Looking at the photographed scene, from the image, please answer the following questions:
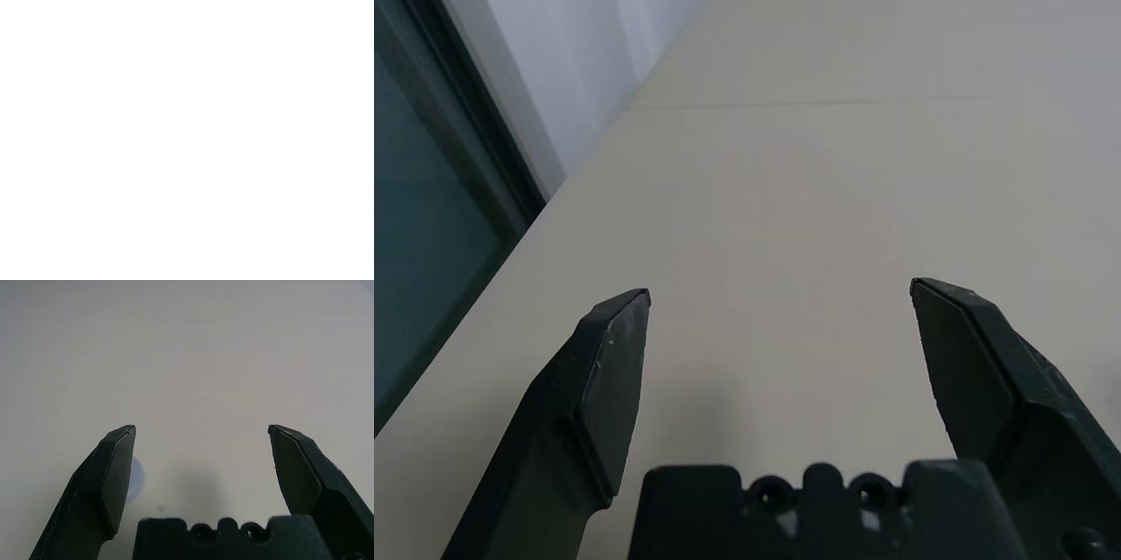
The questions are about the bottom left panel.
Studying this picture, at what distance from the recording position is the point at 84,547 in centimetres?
7.2

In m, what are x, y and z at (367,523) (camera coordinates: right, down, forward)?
(0.052, 0.030, 0.065)

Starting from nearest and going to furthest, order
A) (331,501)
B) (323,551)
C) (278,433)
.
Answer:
(323,551) → (331,501) → (278,433)

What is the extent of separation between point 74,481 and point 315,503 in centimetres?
8.4

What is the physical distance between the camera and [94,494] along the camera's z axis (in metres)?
0.074

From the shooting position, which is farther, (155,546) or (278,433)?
(278,433)

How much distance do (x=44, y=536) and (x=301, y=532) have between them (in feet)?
0.224

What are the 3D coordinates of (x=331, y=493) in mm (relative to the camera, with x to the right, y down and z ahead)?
(49, 24, 75)

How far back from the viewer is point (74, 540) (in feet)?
0.219

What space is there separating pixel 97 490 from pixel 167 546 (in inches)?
1.28

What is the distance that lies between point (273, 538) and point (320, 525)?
3.7 centimetres

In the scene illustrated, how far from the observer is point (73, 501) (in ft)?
0.232

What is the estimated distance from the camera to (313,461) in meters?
0.087

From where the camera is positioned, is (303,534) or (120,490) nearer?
(303,534)

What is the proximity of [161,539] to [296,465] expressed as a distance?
0.216ft

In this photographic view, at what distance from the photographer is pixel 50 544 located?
0.060 m

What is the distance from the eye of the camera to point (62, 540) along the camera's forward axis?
0.062m

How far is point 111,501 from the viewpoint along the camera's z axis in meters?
0.085

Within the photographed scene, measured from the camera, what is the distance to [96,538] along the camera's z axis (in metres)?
0.080

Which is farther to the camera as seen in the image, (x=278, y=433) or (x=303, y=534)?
(x=278, y=433)

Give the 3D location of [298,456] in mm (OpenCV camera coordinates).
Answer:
(47, 15, 93)

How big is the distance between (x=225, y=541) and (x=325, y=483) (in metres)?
0.044

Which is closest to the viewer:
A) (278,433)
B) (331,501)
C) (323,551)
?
(323,551)
